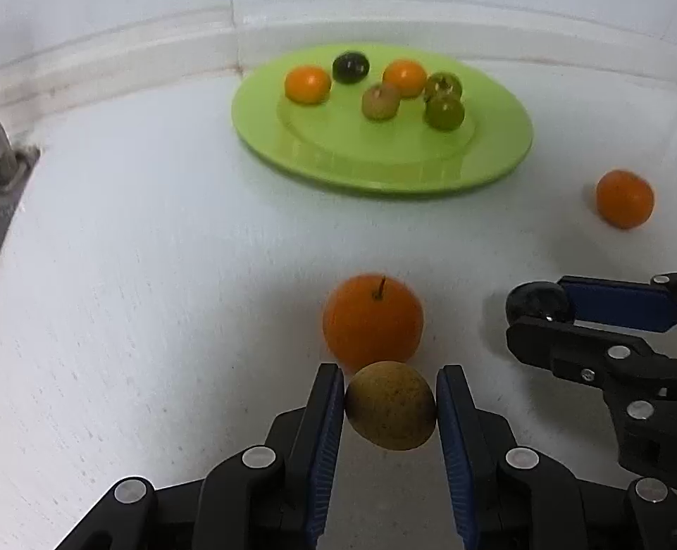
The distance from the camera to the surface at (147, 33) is 319 millimeters.
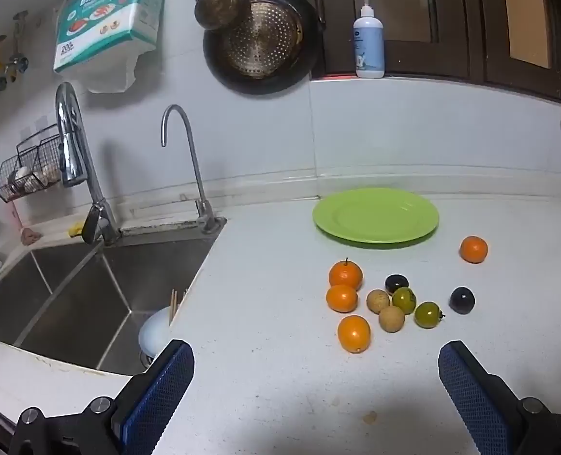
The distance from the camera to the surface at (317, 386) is 235 millimeters.
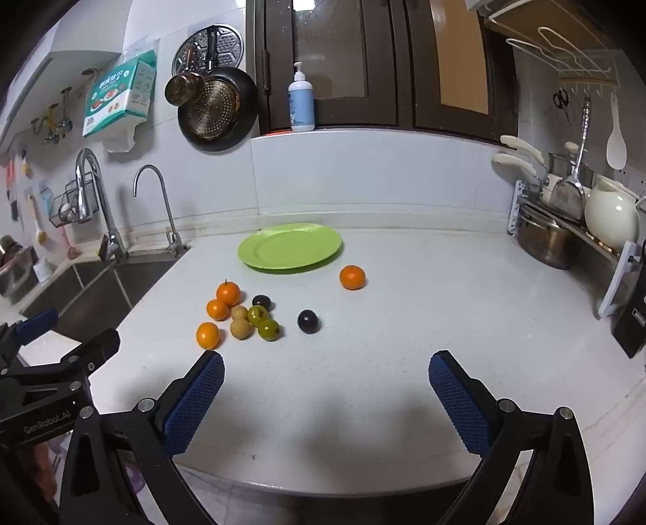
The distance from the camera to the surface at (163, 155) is 525 millimeters.
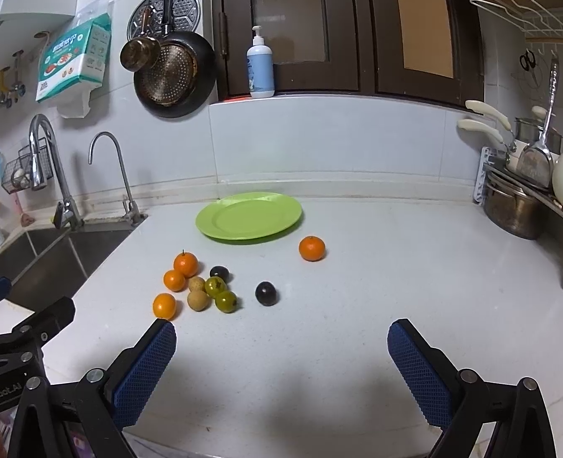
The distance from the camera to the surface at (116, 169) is 636 millimeters.
